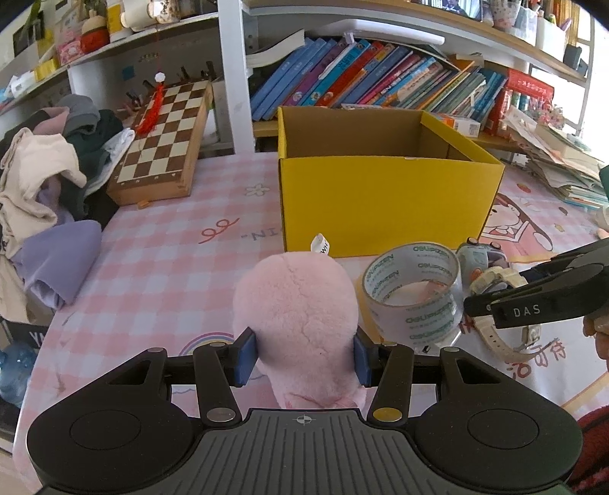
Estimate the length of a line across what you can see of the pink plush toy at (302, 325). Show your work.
True size ≈ 6.5 cm
Edges: (233, 332), (359, 320)
Size in the image = √((359 − 233)² + (332 − 320)²) = 127 px
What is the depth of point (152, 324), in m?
0.246
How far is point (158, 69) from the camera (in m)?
0.600
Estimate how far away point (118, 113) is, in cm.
55.6
